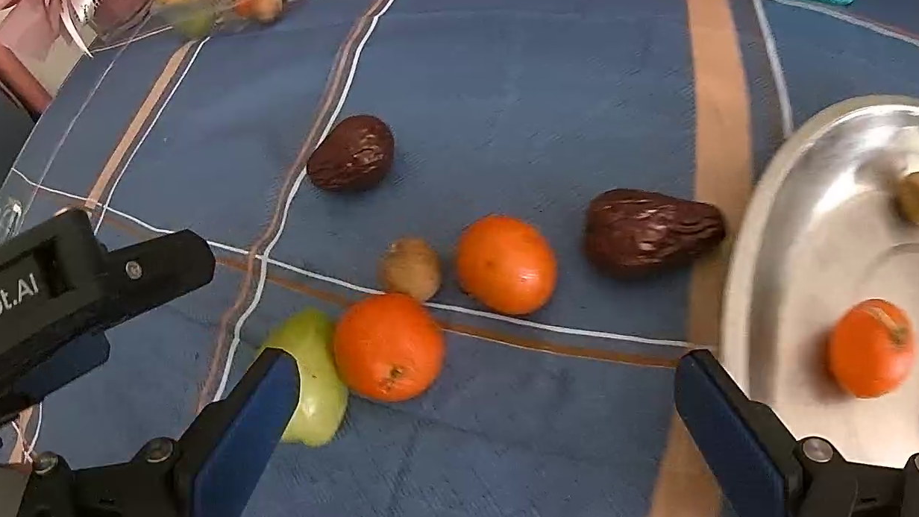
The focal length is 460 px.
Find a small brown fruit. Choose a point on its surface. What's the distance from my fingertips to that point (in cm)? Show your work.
Where the fingertips would meet: at (487, 348), depth ≈ 12.9 cm
Small brown fruit: at (409, 268), depth ≈ 16.8 cm
Forward = object depth - fingertip depth = 16.8 - 12.9 = 3.9 cm
Right of the fingertips ≈ -2.9 cm
Down from the fingertips ≈ -2.0 cm
Total distance = √(forward² + right² + down²) = √(3.9² + (-2.9)² + (-2.0)²) = 5.3 cm
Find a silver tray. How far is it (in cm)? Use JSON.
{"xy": [823, 240], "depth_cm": 15.3}
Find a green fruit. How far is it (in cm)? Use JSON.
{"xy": [305, 335], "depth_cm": 15.6}
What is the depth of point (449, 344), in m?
0.17
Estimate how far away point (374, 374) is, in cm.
14.4
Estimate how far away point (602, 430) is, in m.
0.14
